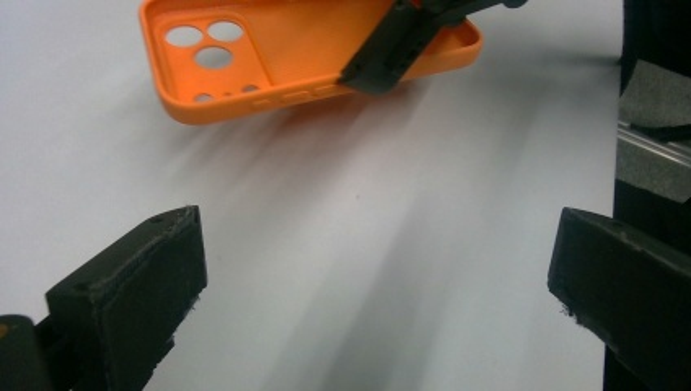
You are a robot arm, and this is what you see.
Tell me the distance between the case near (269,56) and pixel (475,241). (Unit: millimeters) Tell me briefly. The distance separating the case near (269,56) and pixel (475,241) is roughly 135 millimeters.
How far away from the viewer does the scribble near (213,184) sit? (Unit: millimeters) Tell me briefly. I don't see the scribble anywhere in the frame.
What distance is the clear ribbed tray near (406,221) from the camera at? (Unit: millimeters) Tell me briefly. I don't see the clear ribbed tray anywhere in the frame.
